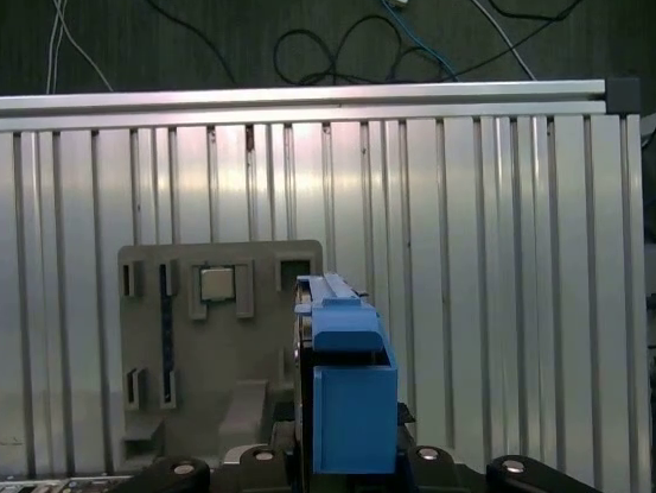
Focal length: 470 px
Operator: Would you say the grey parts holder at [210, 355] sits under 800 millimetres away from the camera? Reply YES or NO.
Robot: YES
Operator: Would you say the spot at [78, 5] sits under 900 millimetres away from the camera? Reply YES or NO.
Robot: NO
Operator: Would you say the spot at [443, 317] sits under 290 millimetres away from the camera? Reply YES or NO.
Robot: NO
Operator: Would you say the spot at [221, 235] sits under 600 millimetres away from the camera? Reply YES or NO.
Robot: YES
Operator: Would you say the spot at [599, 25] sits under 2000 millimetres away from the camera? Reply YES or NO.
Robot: YES
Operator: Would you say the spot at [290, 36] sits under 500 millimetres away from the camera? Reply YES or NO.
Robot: NO
